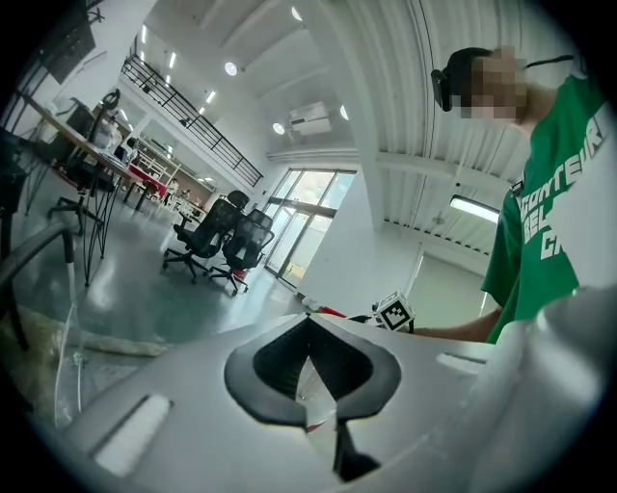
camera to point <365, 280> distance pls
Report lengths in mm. 3061 mm
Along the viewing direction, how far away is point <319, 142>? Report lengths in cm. 532.8 cm
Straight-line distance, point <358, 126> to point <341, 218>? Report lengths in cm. 271.6 cm
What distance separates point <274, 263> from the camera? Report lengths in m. 4.880 m
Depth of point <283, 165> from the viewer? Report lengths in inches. 254.6 in
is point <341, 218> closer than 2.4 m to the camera no
